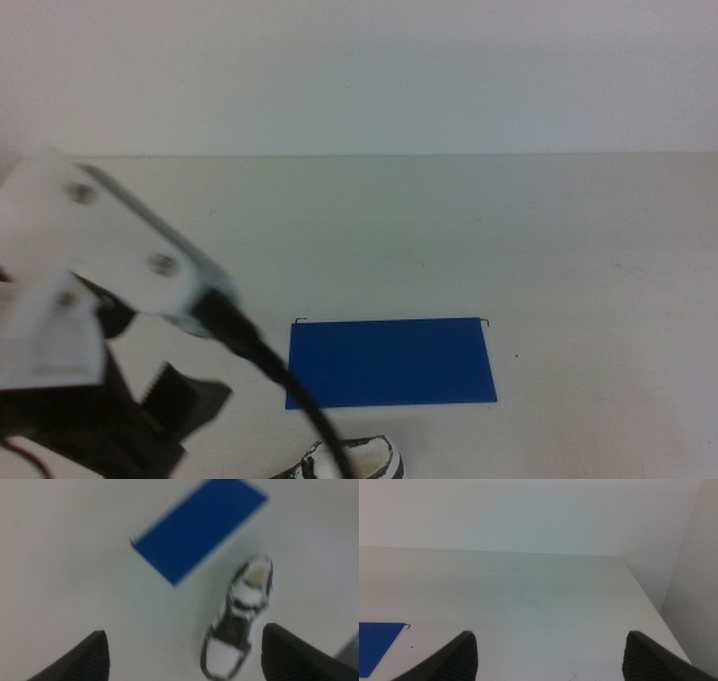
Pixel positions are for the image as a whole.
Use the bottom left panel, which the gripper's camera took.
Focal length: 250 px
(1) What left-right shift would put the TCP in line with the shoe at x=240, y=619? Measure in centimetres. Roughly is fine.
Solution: right by 6 centimetres
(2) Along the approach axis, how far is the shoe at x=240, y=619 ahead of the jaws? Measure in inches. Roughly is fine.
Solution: about 6 inches
